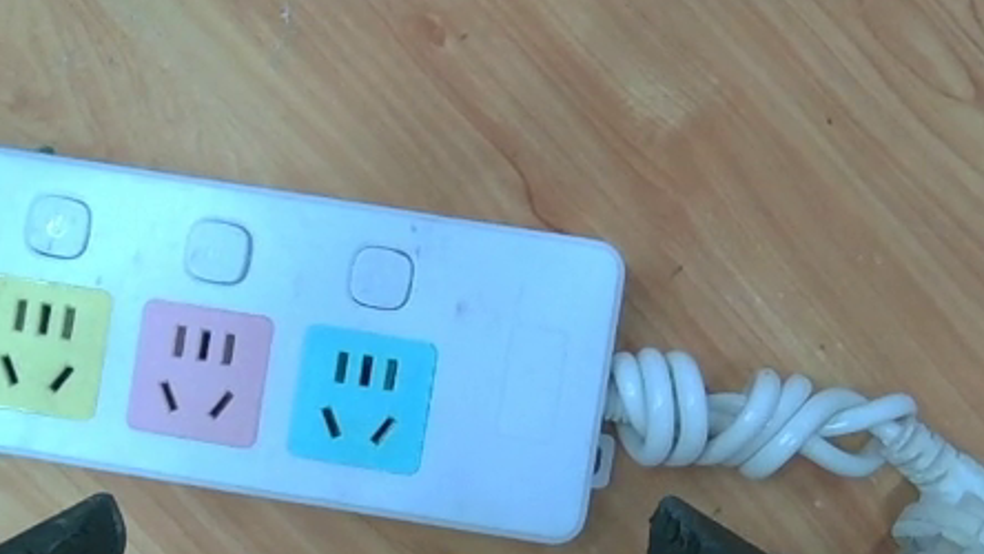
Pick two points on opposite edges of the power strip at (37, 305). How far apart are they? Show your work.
Actual size ≈ 7.6 cm
Opposite edges: (14, 452), (61, 159)
Size in the image = sqrt((61 - 14)^2 + (452 - 159)^2) = 297 px
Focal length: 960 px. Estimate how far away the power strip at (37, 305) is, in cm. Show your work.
Distance from the camera = focal length * actual size / size in the image = 960 * 7.6 / 297 = 24.6 cm
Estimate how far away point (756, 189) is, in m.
0.271
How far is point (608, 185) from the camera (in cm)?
27.1
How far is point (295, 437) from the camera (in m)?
0.241
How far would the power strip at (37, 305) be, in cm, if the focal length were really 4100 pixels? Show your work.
Distance from the camera = focal length * actual size / size in the image = 4100 * 7.6 / 297 = 104.9 cm
